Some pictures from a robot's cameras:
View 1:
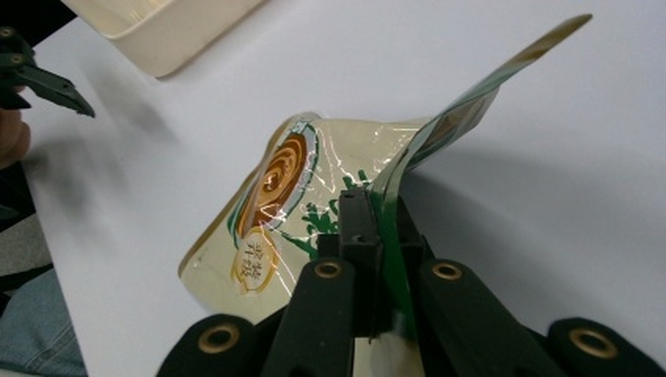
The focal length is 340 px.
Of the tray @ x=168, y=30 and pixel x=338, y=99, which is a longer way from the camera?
The tray @ x=168, y=30.
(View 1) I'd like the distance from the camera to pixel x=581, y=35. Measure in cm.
Approximately 18.5 cm.
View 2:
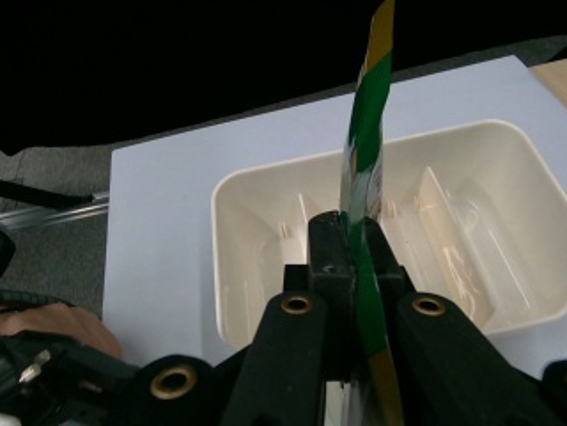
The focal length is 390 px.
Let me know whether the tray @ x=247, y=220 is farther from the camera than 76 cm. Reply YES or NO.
NO.
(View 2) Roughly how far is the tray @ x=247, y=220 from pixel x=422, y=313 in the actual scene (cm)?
Approximately 26.9 cm.
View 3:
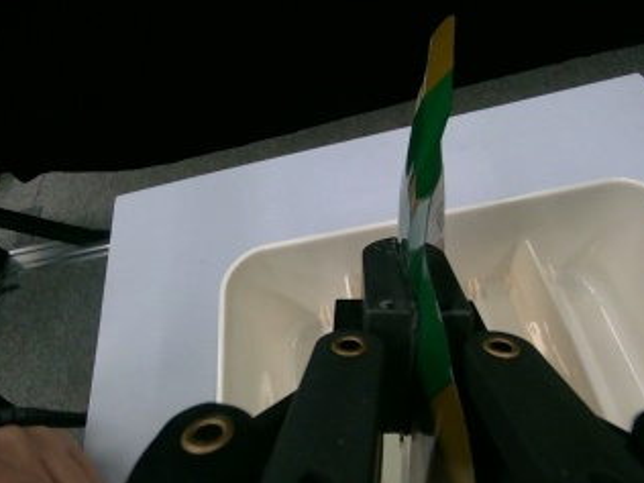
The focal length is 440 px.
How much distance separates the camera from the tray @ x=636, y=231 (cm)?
Approximately 23.4 cm.
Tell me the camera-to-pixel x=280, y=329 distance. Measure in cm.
Approximately 28.9 cm.
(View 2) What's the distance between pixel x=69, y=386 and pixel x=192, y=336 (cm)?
Approximately 12.4 cm.
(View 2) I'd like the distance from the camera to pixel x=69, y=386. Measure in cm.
Approximately 20.8 cm.
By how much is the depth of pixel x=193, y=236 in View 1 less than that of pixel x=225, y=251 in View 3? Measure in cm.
16.3 cm.
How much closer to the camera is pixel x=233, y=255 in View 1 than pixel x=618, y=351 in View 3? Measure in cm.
8.7 cm.
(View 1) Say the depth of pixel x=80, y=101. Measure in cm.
Approximately 21.8 cm.
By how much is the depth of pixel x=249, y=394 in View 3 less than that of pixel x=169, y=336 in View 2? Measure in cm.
9.7 cm.
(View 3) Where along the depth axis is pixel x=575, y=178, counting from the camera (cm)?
Approximately 33.7 cm.
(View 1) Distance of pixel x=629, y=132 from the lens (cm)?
Approximately 15.0 cm.
